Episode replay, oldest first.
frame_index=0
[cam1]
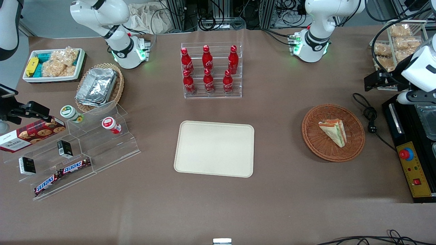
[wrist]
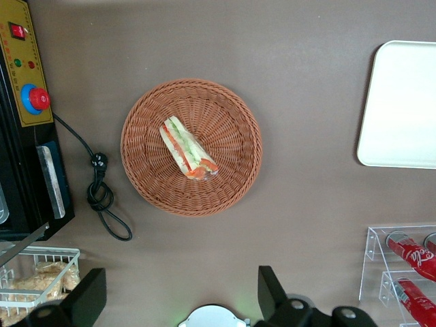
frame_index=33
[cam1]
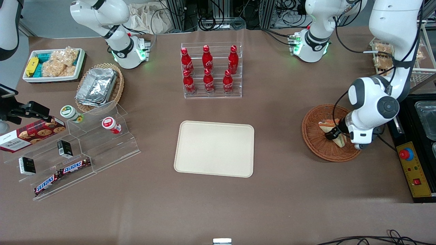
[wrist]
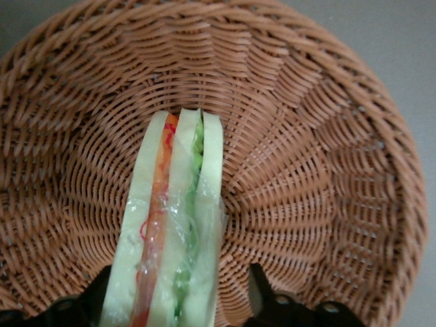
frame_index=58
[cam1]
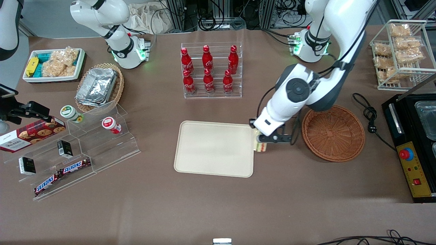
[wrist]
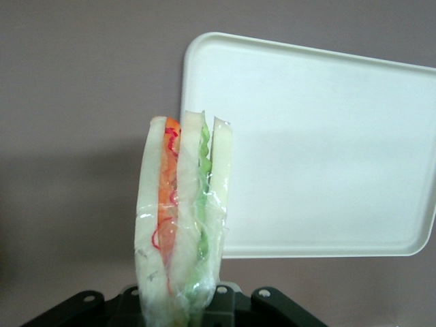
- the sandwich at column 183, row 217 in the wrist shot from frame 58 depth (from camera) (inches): 4.4
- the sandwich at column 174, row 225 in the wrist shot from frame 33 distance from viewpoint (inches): 5.2
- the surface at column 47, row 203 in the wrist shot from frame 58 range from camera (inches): 11.5
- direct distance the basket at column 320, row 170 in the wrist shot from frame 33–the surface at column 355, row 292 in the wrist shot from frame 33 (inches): 3.5
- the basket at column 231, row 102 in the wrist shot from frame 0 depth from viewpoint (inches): 21.2
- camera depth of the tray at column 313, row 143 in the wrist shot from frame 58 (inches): 13.4
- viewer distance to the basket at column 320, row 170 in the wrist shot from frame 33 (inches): 7.5
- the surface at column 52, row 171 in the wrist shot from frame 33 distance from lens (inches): 8.0
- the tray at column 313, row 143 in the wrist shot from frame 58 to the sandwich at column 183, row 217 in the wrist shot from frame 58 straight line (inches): 10.7
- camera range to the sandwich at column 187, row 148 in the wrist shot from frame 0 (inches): 20.3
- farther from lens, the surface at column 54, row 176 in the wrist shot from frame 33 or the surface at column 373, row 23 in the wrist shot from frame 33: surface at column 54, row 176 in the wrist shot from frame 33
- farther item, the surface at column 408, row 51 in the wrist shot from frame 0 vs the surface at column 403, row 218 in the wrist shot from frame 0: surface at column 403, row 218 in the wrist shot from frame 0
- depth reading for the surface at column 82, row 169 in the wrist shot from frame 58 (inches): 11.6
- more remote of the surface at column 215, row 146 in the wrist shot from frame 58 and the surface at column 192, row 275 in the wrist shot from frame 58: surface at column 215, row 146 in the wrist shot from frame 58
